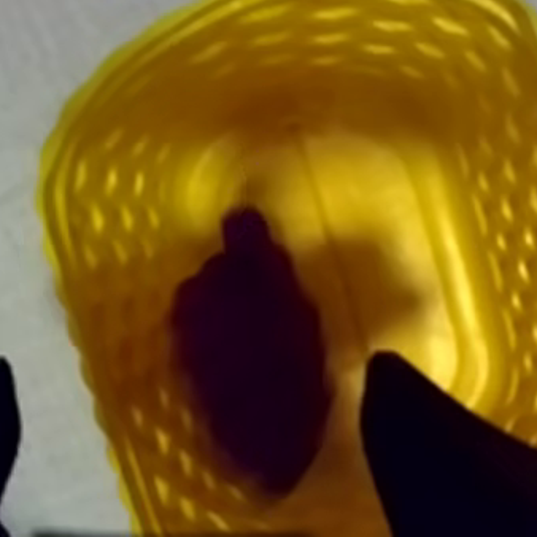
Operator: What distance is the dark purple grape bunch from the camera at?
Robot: 274 mm
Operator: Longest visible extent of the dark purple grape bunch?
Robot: 109 mm
